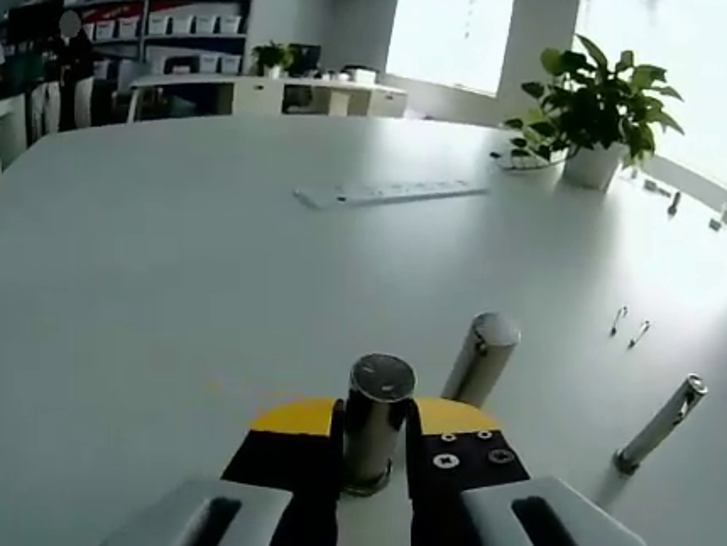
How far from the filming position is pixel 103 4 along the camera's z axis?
2.785m

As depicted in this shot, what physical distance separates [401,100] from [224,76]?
1.609m

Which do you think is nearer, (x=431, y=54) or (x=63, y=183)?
(x=63, y=183)

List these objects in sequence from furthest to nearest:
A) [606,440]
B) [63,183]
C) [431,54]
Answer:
[431,54] → [63,183] → [606,440]

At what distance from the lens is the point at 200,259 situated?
251 millimetres

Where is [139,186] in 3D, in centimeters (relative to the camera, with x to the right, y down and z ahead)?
(-26.2, -9.5, 35.1)

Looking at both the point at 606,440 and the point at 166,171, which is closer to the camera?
the point at 606,440

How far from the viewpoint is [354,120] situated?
87.9 cm

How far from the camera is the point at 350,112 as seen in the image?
125.91 inches

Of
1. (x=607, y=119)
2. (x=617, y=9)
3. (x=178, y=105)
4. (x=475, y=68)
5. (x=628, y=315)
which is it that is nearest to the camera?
(x=628, y=315)

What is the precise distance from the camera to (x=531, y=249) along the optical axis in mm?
354

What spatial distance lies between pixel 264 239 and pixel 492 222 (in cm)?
26.1

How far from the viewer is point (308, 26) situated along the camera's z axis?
4.395 metres

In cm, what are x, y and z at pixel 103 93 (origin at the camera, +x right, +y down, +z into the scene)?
(-302.0, -197.6, 294.0)

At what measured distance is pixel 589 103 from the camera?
2.010 feet

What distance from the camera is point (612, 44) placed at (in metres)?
1.673

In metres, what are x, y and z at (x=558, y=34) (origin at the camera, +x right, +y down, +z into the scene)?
(1.476, -1.754, 1.954)

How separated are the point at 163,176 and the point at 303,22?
5.362 m

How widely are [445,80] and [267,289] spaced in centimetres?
362.7

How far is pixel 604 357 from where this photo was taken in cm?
21.4

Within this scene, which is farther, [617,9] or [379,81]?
[379,81]

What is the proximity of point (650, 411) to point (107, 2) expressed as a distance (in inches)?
226.58

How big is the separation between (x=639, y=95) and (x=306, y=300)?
0.852 meters
